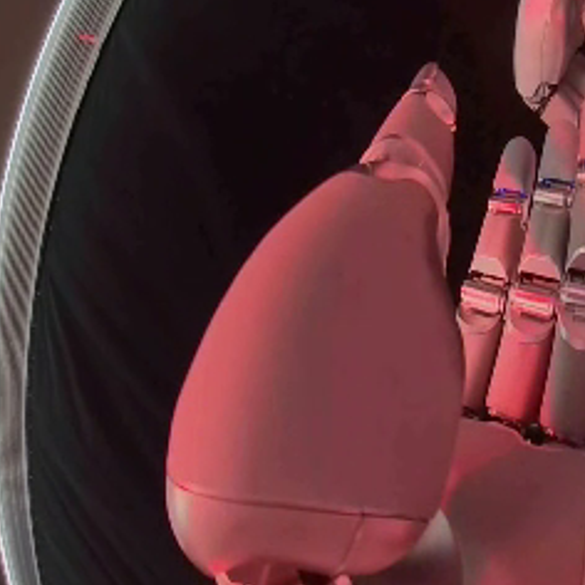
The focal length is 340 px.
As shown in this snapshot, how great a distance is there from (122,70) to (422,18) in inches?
42.42

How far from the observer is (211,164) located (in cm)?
86.6

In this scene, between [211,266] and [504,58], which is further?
[211,266]

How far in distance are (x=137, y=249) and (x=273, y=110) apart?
548mm

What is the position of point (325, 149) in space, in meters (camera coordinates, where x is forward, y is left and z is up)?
(0.706, -0.065, 0.245)

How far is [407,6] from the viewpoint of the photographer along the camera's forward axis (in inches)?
23.88

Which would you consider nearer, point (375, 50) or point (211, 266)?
point (375, 50)

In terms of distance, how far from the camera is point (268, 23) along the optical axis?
2.578 ft

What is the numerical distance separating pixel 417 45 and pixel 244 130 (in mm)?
448

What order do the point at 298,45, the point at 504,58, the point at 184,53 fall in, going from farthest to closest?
1. the point at 184,53
2. the point at 298,45
3. the point at 504,58

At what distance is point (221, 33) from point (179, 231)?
17.98 inches

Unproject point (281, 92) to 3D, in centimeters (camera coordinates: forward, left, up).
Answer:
(76.2, 4.4, 37.4)

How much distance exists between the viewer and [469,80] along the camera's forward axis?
0.55 m

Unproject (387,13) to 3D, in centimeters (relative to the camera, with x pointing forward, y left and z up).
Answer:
(62.9, -18.4, 50.2)

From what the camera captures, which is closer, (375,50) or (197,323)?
(375,50)

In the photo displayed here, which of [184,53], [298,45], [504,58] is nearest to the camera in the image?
[504,58]

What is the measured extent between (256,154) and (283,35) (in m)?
0.25

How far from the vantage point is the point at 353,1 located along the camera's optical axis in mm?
670

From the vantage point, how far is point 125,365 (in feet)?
3.46

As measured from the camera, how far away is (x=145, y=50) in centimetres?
105.3

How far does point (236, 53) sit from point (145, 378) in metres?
0.78

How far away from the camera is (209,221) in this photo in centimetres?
86.9

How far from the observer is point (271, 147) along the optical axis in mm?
775
